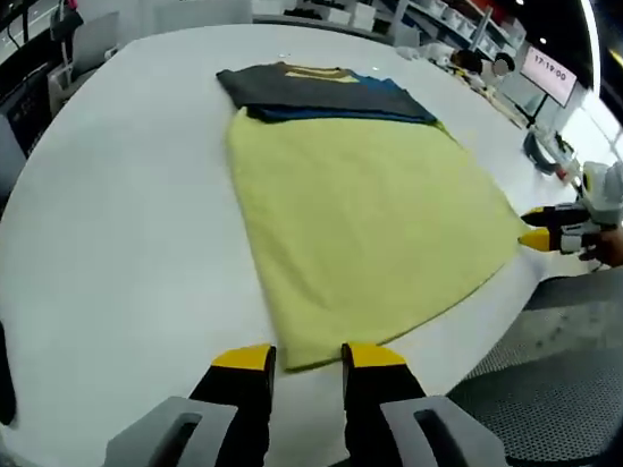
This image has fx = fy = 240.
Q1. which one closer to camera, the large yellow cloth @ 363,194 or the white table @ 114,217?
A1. The white table

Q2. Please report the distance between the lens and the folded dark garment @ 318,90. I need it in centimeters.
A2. About 30.1 centimeters

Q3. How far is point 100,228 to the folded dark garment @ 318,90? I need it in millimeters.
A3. About 313 millimeters

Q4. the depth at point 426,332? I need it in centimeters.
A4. About 14.3 centimeters

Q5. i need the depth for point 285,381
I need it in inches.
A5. About 4.4 inches

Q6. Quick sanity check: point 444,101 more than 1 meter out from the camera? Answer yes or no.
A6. No

